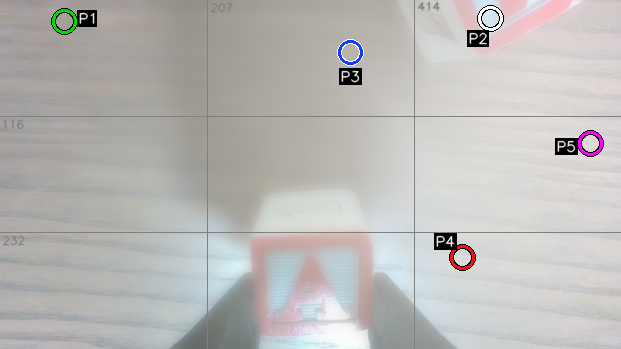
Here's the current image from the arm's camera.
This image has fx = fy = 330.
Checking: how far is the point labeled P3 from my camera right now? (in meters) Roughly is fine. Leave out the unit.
0.10
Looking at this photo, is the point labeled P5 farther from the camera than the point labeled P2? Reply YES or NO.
YES.
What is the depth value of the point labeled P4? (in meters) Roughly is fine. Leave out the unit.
0.12
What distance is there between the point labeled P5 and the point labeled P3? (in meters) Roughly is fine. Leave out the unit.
0.08
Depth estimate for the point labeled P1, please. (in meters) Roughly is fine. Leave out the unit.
0.09
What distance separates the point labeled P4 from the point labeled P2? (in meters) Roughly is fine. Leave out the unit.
0.08
